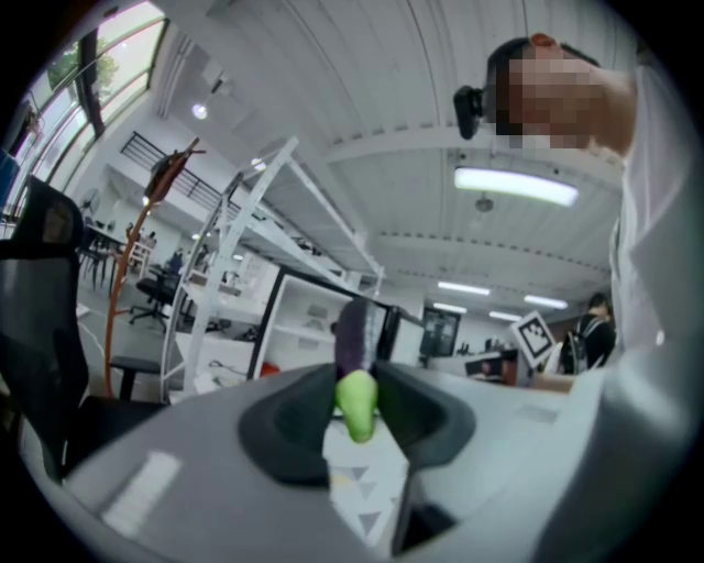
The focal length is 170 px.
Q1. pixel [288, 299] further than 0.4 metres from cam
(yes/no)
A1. Yes.

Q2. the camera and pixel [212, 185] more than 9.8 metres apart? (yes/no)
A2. No.

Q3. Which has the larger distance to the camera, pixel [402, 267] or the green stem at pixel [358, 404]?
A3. pixel [402, 267]

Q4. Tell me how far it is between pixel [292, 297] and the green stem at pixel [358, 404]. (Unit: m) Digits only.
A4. 0.61

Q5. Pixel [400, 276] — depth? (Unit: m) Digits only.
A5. 4.99

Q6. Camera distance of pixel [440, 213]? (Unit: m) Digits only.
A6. 2.15

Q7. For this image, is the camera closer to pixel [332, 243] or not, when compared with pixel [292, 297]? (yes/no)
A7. No.

